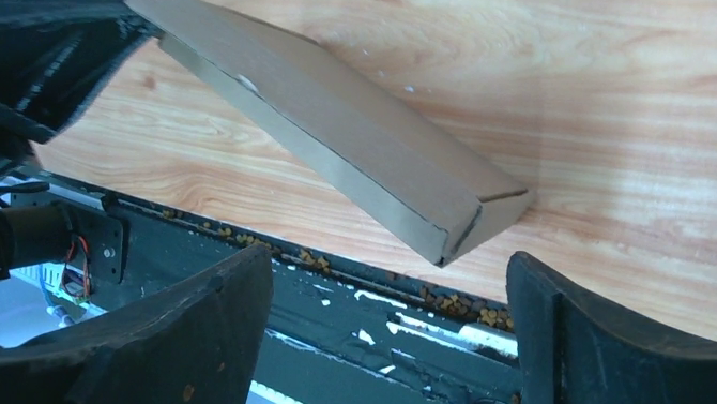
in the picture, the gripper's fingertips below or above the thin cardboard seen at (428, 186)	below
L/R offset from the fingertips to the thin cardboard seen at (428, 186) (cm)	1.5 right
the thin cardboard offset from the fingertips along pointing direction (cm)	4.2
